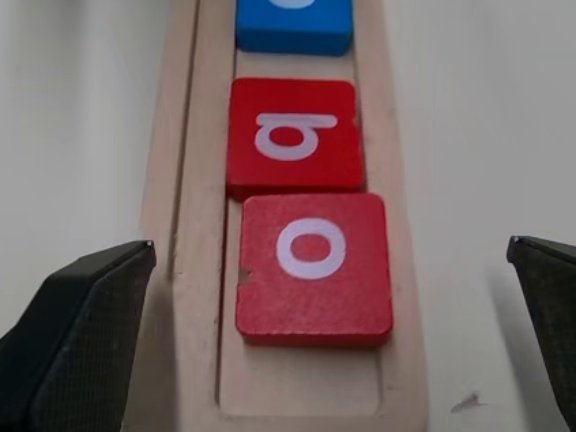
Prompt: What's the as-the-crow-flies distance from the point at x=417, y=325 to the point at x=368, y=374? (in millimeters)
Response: 16 mm

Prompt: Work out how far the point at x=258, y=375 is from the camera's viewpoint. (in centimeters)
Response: 10.4 cm

